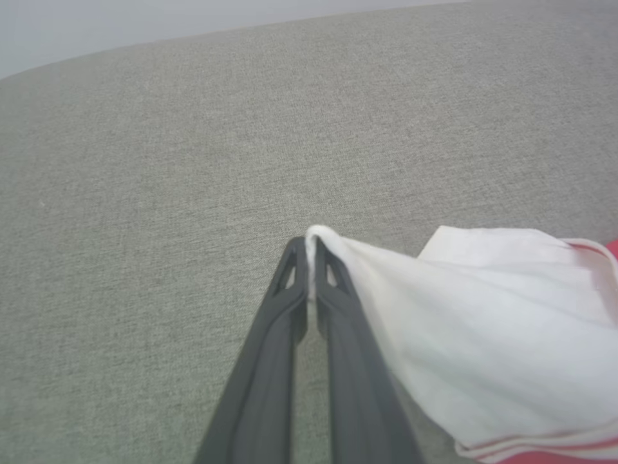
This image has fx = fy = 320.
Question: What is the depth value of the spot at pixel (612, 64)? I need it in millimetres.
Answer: 242

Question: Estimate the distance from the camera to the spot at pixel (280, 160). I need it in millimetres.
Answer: 209

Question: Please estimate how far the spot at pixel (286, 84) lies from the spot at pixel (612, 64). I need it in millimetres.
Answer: 283

